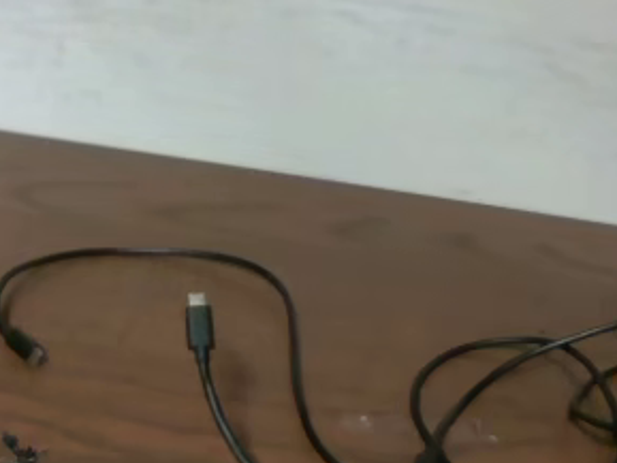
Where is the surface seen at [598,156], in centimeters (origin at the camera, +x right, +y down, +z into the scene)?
(25.3, -6.5, 58.6)

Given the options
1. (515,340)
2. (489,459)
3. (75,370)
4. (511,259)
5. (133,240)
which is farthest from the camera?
(511,259)

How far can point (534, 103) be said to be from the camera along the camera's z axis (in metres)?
0.571

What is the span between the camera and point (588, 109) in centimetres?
56.9

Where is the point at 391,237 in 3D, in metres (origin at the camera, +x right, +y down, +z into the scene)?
(0.065, 0.005, 0.532)

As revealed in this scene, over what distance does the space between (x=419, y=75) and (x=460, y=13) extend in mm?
57

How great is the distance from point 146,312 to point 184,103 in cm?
24.3

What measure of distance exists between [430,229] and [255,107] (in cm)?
17.9

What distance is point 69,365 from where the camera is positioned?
0.364 meters

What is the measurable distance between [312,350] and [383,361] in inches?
1.61

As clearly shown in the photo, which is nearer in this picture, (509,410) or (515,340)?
(509,410)

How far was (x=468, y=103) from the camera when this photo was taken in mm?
577

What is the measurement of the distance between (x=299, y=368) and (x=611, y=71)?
0.369 m

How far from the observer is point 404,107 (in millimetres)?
584

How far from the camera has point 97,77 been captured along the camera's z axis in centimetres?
60.0

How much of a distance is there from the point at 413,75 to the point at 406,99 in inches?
0.79

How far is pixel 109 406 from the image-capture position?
0.340 m

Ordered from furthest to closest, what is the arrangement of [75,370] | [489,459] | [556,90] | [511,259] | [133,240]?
[556,90], [511,259], [133,240], [75,370], [489,459]

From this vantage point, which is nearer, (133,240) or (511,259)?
(133,240)

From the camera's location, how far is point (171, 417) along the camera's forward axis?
1.107 ft

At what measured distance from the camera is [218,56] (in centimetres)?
58.1

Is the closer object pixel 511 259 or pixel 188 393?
pixel 188 393

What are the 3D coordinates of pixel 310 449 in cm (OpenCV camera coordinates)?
(0.2, 10.4, 32.5)
